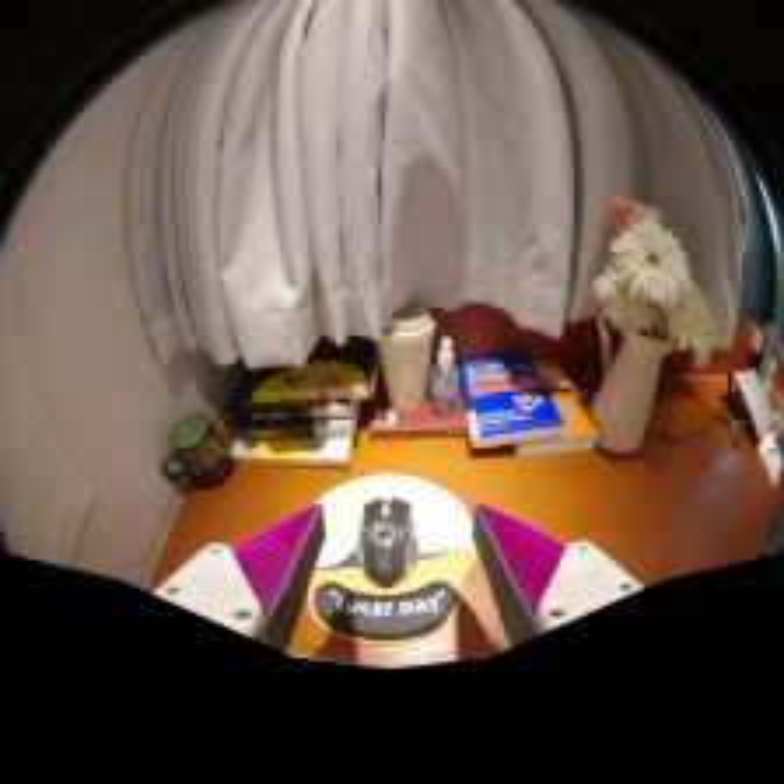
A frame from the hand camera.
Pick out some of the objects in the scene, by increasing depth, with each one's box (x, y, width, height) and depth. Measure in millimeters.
white flower: [606, 290, 56, 42]; 293 mm
mouse pad: [287, 472, 224, 193]; 299 mm
white flower: [592, 266, 28, 38]; 304 mm
white vase: [588, 329, 84, 126]; 385 mm
dark green mug: [161, 413, 73, 77]; 395 mm
orange book: [514, 360, 84, 95]; 422 mm
white travel cup: [382, 304, 52, 106]; 427 mm
clear spray bottle: [430, 336, 28, 80]; 450 mm
yellow black book: [231, 438, 123, 28]; 474 mm
blue book: [458, 350, 106, 98]; 476 mm
yellow black book: [224, 340, 154, 80]; 501 mm
red book: [368, 382, 101, 59]; 508 mm

